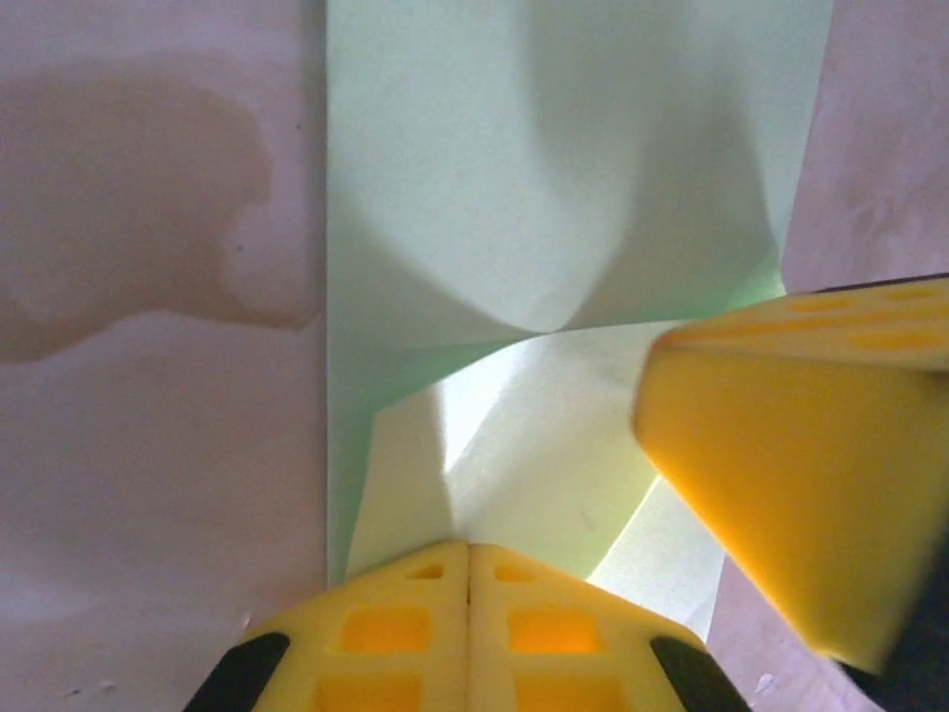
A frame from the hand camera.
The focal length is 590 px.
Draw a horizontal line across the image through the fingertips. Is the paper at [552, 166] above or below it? above
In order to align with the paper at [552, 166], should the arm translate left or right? right
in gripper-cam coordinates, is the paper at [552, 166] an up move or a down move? up
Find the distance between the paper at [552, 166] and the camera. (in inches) 3.3
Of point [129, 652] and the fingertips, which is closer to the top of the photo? the fingertips
